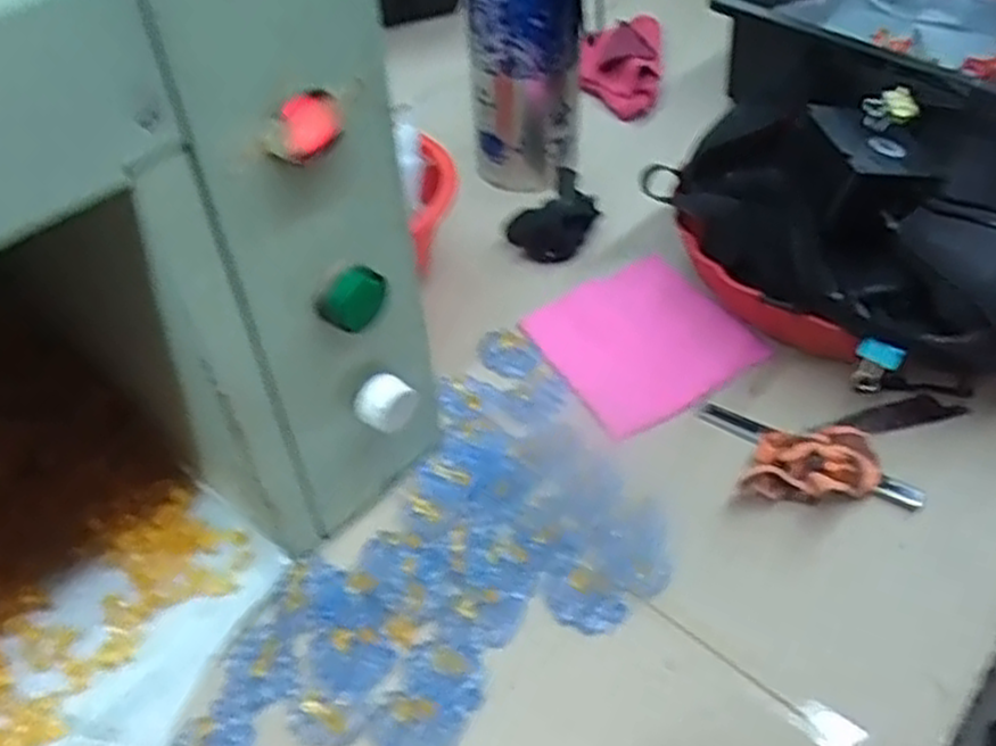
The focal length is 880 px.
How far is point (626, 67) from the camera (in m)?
0.784
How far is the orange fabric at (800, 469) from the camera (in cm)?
46.7
